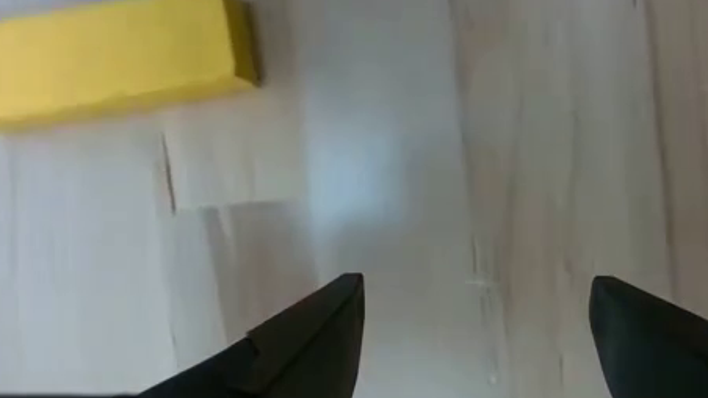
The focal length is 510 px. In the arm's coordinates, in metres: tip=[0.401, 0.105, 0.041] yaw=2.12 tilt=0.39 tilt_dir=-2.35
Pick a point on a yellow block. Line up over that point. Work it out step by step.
Yellow block: at (133, 54)
Where the gripper would land: (480, 279)
Offset right in the image ≈ -0.086 m
Offset up in the image ≈ 0.059 m
Image right, in the arm's axes = (cos(yaw), sin(yaw)) = (cos(2.12), sin(2.12)) = (-0.522, 0.853)
Image up, in the arm's axes = (-sin(yaw), cos(yaw)) = (-0.853, -0.522)
Move = offset right × image right + offset up × image up = -0.086 × (-0.522, 0.853) + 0.059 × (-0.853, -0.522) = (-0.005, -0.104) m
Target = tip + move = (0.401, 0.105) + (-0.005, -0.104) = (0.396, 0.001) m
Length of the move = √((-0.005)² + (-0.104)²) = 0.104 m
Lined up already (within 0.02 m)? 0.104 ≥ 0.02, so no
